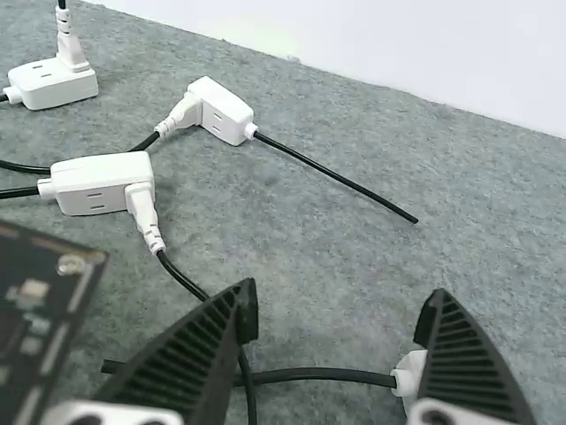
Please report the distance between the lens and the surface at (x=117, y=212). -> ~22.6 cm
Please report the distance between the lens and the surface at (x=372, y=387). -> ~18.8 cm
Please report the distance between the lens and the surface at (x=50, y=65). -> ~27.1 cm
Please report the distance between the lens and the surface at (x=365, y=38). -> ~37.8 cm
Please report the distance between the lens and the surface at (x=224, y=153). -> ~27.5 cm
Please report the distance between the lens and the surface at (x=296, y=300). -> ~21.4 cm
